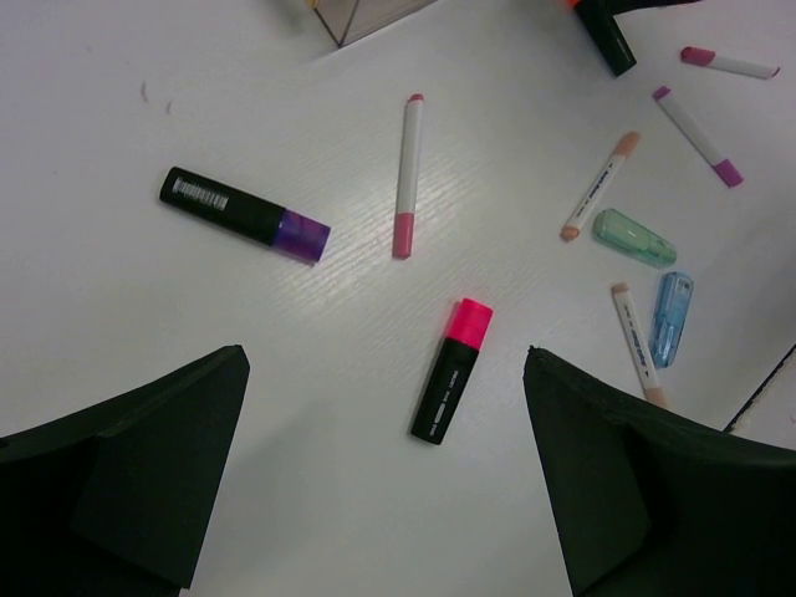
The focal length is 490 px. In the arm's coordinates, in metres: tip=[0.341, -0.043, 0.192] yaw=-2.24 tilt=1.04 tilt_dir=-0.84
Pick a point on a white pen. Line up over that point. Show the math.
White pen: at (570, 230)
Where the gripper would land: (315, 366)
Gap right in the picture ≈ 0.203 m
Gap up in the picture ≈ 0.107 m
Picture right, in the arm's axes = (cos(yaw), sin(yaw)) = (cos(-2.24), sin(-2.24)) = (-0.620, -0.784)
Picture up, in the arm's axes = (-sin(yaw), cos(yaw)) = (0.784, -0.620)
Move = gap right · picture right + gap up · picture up = 0.203 · (-0.620, -0.784) + 0.107 · (0.784, -0.620) = (-0.042, -0.225) m
Target = tip + move = (0.341, -0.043) + (-0.042, -0.225) = (0.299, -0.268) m
Length of the move = √((-0.042)² + (-0.225)²) = 0.229 m
Lined up already (within 0.02 m)? 0.229 ≥ 0.02, so no
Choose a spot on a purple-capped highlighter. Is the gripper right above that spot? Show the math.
Purple-capped highlighter: at (300, 236)
Where the gripper would land: (315, 366)
Gap right in the picture ≈ -0.013 m
Gap up in the picture ≈ 0.082 m
Picture right, in the arm's axes = (cos(yaw), sin(yaw)) = (cos(-2.24), sin(-2.24)) = (-0.620, -0.784)
Picture up, in the arm's axes = (-sin(yaw), cos(yaw)) = (0.784, -0.620)
Move = gap right · picture right + gap up · picture up = -0.013 · (-0.620, -0.784) + 0.082 · (0.784, -0.620) = (0.072, -0.041) m
Target = tip + move = (0.341, -0.043) + (0.072, -0.041) = (0.413, -0.084) m
Length of the move = √(0.072² + (-0.041)²) = 0.083 m
Lined up (within 0.02 m)? 0.083 ≥ 0.02, so no
